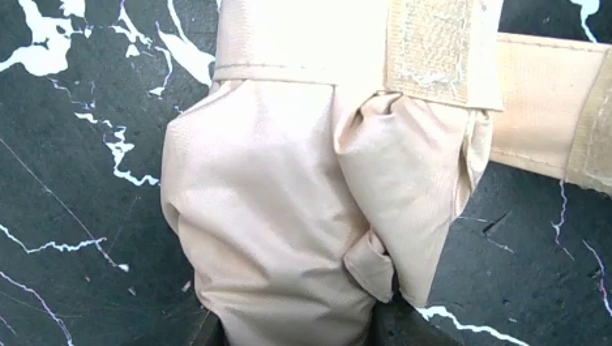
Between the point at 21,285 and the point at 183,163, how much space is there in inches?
3.02

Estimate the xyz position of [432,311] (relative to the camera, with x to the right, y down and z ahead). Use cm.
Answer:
(3.8, 4.1, 16.4)

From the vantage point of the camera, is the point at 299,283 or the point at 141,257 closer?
the point at 299,283

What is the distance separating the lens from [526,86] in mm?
115

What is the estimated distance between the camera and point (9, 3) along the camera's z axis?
143 mm

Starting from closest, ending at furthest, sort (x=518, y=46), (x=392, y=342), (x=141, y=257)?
(x=392, y=342), (x=518, y=46), (x=141, y=257)

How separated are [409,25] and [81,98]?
0.089m

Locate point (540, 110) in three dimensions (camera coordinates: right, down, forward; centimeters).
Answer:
(4.7, -1.2, 11.4)

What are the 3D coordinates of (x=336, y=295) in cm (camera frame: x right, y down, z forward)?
(0.6, 2.4, 11.0)

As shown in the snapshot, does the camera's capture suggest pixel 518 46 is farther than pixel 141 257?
No

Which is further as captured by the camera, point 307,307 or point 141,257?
point 141,257

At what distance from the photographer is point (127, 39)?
14.7cm

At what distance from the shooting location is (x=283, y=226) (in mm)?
106

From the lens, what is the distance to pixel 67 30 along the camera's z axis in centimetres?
14.6

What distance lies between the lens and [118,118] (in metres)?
0.149

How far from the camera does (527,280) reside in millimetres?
166

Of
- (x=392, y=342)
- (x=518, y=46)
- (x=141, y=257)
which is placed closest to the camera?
(x=392, y=342)

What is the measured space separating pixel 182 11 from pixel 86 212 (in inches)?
2.30

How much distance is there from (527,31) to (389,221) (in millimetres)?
84

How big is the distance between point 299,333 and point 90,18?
95 mm

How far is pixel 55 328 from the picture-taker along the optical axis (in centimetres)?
15.3

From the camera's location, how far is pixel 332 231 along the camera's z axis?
10.6 centimetres

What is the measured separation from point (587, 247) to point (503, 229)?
28mm
